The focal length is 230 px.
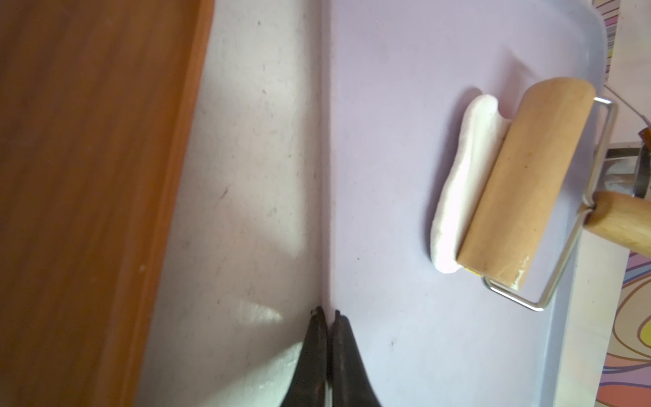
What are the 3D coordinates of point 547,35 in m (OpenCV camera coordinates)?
(0.147, -0.103, 0.151)

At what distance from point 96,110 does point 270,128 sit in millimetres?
44

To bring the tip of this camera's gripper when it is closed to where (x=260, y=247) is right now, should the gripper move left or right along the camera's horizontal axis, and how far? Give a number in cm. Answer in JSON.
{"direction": "left", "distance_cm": 2.4}

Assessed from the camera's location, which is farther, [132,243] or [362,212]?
[362,212]

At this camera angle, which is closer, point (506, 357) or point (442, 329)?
point (442, 329)

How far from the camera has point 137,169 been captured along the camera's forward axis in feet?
0.202

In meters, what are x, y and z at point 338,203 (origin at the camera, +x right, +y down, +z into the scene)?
(0.005, 0.001, 0.094)

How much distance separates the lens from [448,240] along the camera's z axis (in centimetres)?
11.9

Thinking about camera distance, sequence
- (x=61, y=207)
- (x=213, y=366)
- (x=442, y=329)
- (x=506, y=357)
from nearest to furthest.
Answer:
(x=61, y=207) → (x=213, y=366) → (x=442, y=329) → (x=506, y=357)

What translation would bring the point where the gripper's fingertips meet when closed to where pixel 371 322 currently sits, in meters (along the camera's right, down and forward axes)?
(0.022, 0.005, 0.015)

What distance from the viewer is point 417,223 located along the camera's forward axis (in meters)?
0.115

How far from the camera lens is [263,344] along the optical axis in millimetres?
89

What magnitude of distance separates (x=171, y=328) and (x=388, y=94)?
113mm

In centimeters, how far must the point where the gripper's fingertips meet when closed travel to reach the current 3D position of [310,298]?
1.4

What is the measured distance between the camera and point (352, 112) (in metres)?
0.090

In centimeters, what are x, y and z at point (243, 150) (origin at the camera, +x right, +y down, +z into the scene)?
(-2.7, -1.6, 7.6)

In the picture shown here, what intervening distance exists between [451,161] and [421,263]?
0.174 ft

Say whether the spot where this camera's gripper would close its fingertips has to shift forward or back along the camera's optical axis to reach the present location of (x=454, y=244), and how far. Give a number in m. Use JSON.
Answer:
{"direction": "forward", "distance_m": 0.026}

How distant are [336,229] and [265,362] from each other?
56 mm

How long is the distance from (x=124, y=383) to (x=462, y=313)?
16.7cm

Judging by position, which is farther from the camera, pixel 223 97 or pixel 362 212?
pixel 362 212

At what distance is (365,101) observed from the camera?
92 millimetres

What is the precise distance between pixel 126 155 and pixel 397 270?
0.112 metres

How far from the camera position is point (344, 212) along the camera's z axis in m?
0.095

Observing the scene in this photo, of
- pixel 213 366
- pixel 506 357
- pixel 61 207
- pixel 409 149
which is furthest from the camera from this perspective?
pixel 506 357

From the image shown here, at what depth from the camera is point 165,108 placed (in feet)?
0.206

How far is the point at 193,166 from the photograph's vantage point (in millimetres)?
70
